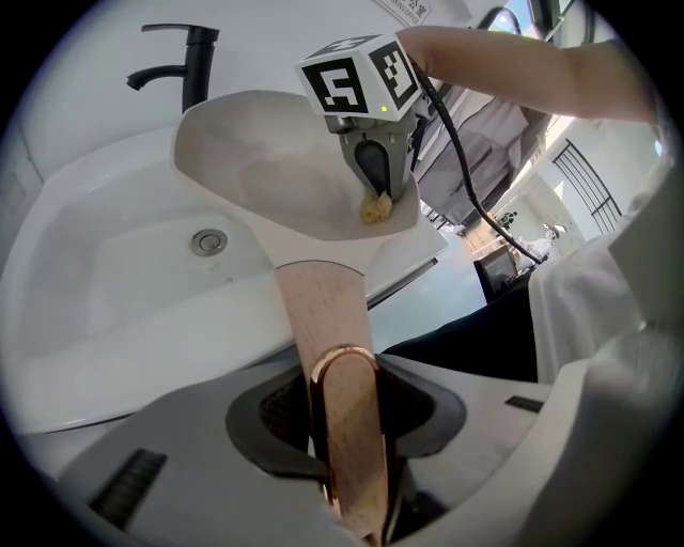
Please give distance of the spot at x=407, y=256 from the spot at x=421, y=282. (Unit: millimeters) 1353 mm.
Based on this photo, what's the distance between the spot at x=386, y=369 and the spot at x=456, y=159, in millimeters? 773 mm.
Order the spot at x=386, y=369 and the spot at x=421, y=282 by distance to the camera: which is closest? The spot at x=386, y=369.
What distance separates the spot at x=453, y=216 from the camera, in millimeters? 565 mm.
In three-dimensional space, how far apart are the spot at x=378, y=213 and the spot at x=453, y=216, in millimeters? 552 mm.
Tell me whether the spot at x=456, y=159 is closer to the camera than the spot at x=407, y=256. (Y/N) N.
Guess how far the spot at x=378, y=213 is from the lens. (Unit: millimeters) 216 mm.
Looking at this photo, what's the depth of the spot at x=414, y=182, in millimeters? 211 mm.
